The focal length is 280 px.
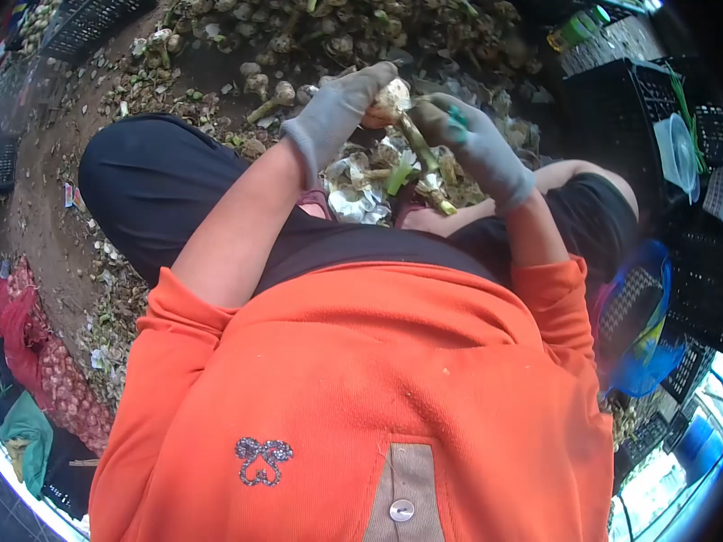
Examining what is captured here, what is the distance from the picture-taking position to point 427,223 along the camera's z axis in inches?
18.66

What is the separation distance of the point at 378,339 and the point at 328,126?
171 millimetres

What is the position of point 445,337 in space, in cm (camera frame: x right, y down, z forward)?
(5.0, 3.9, 15.8)

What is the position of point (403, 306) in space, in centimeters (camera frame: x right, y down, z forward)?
(2.7, 2.2, 17.5)

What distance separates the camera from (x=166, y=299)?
0.640 feet

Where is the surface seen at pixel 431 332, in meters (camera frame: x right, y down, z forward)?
(0.042, 0.036, 0.160)

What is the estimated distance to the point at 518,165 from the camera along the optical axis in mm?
219

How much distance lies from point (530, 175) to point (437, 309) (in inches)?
6.77

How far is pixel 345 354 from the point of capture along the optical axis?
0.445ft

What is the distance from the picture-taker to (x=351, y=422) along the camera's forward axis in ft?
0.39

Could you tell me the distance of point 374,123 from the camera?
0.25m

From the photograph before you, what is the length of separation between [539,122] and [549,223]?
614 millimetres

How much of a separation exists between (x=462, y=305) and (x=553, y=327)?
0.14 m

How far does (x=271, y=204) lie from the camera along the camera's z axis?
0.738ft

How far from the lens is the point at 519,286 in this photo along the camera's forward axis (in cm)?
25.7

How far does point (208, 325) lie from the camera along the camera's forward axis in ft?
0.69
